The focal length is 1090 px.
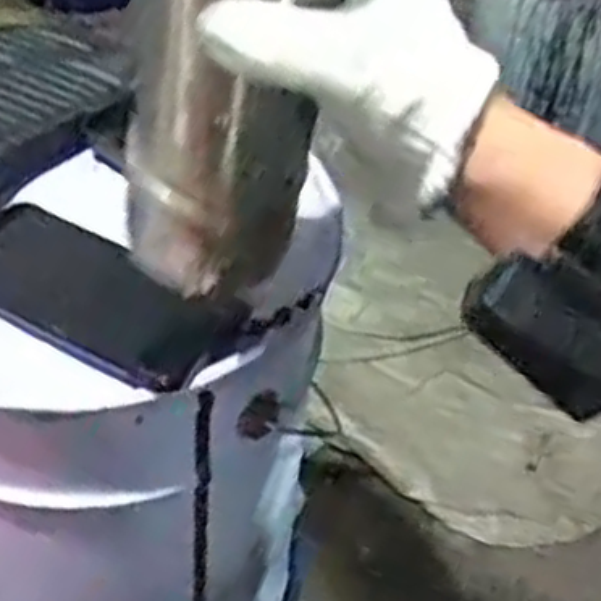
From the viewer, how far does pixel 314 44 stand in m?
0.390

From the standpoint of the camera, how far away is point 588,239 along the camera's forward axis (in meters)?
0.422

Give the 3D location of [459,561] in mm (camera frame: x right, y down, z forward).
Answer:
(189, 308, 1326)

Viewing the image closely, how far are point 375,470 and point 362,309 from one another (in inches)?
10.89

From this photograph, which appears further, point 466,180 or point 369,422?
point 369,422

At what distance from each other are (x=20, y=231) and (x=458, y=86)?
298 millimetres

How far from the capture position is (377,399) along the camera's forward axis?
144.2cm

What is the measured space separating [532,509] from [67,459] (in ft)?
3.093

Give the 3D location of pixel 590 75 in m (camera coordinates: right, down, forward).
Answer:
(0.499, -0.388, 1.852)

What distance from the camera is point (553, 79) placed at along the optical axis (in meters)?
1.862

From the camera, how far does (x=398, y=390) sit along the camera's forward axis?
4.764 feet

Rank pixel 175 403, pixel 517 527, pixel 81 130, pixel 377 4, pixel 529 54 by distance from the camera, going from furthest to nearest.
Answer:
pixel 529 54
pixel 517 527
pixel 81 130
pixel 175 403
pixel 377 4

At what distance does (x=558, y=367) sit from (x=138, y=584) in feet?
1.243

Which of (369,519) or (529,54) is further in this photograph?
(529,54)

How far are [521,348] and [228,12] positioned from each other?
0.167 m

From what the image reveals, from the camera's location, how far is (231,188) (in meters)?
0.468

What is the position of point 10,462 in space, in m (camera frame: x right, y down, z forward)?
(-0.150, 0.084, 0.571)

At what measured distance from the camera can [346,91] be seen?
398mm

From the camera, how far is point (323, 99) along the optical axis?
404 millimetres

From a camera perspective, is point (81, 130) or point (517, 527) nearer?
point (81, 130)

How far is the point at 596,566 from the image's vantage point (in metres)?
1.306

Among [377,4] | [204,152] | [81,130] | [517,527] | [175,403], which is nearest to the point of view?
[377,4]

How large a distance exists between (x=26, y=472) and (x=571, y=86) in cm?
151.5
